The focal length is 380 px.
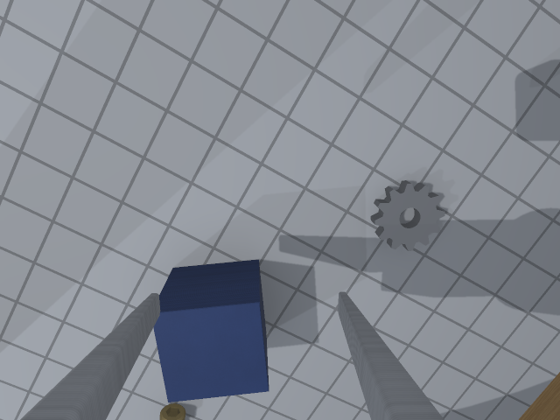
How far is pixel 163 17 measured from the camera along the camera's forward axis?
222 mm

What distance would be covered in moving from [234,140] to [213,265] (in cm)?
8.6

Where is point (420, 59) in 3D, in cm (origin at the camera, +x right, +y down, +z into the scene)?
(8.6, -9.3, 23.7)

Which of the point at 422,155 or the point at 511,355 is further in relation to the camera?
the point at 511,355

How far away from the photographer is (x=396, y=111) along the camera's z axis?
244 mm

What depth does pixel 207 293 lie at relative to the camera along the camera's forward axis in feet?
0.73

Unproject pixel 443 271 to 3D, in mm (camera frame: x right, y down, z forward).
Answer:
(118, 45, 278)

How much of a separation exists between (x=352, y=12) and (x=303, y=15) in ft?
0.10

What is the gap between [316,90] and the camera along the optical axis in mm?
238

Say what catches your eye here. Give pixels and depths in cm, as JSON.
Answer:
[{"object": "block", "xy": [213, 332], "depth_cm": 21.3}, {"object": "gear", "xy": [419, 220], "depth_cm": 25.5}]

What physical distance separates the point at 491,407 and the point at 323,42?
12.29 inches

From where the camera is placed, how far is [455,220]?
10.53 inches

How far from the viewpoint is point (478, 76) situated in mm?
242

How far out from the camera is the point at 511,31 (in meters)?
0.23

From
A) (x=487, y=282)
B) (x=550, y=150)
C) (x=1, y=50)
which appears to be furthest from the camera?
(x=487, y=282)

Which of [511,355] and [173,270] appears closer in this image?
[173,270]

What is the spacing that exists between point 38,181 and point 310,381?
0.781 ft

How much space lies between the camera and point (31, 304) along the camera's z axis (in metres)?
0.27
